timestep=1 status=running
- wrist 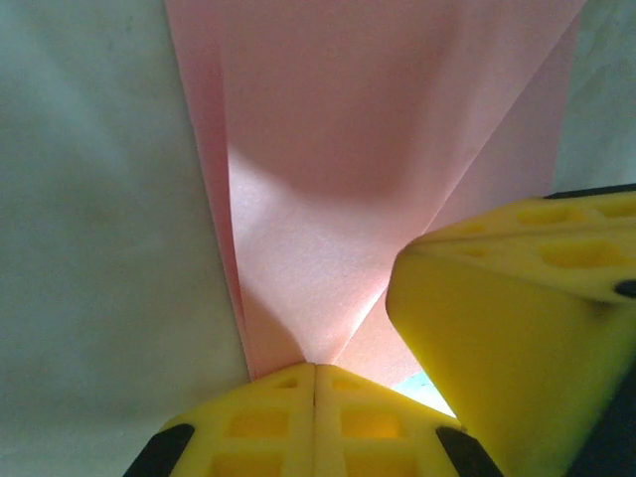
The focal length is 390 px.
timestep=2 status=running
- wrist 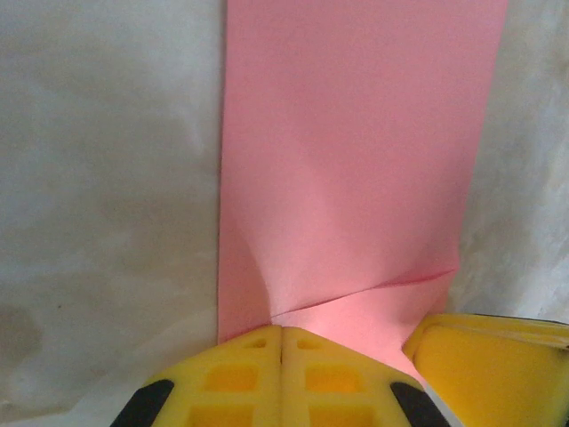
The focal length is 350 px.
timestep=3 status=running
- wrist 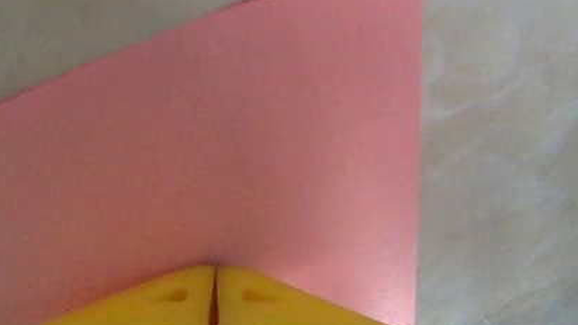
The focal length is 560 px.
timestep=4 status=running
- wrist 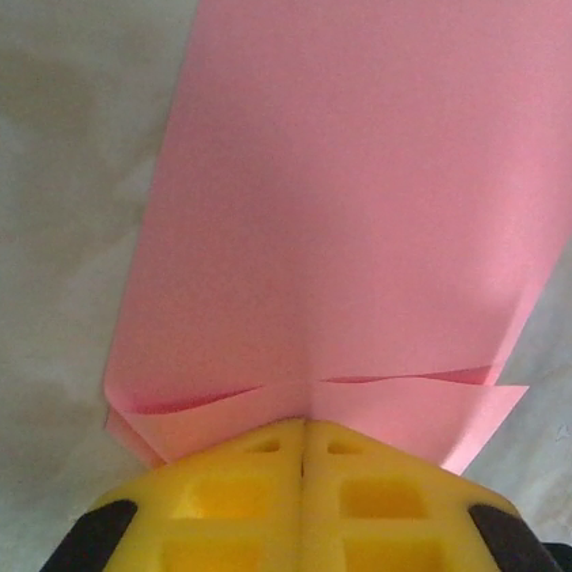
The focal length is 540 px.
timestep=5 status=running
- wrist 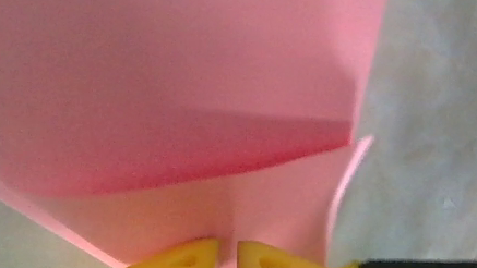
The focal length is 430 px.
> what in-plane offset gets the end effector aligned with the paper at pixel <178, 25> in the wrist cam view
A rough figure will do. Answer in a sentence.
The alignment correction needed for the paper at pixel <178, 25> in the tool frame is 10 mm to the left and 49 mm up.
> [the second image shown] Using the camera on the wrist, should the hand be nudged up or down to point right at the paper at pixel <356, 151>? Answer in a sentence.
To be aimed dead at the paper at pixel <356, 151>, I should move in my camera view up.
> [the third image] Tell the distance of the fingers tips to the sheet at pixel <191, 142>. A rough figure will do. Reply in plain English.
Distance from the fingertips to the sheet at pixel <191, 142>: 31 mm.
